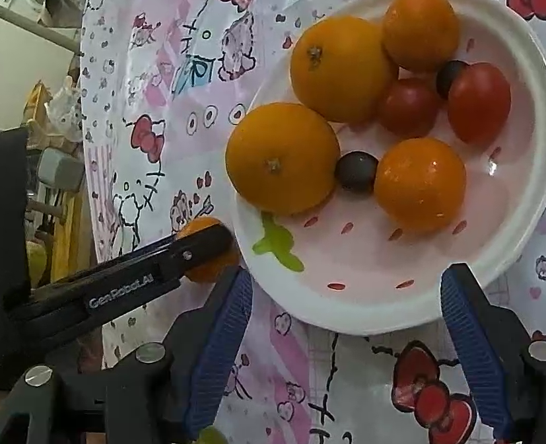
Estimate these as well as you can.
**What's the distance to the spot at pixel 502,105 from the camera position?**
From the viewpoint of this photo, the spot at pixel 502,105 is 6.2 in away.

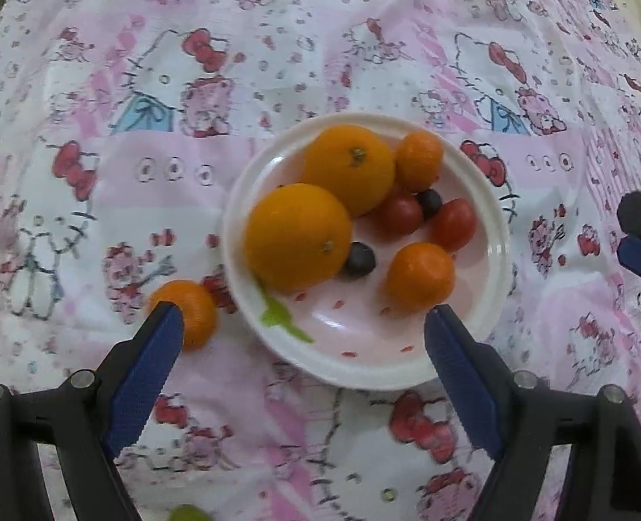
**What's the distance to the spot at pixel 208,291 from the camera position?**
From the viewpoint of this photo, the spot at pixel 208,291 is 8.7 in away.

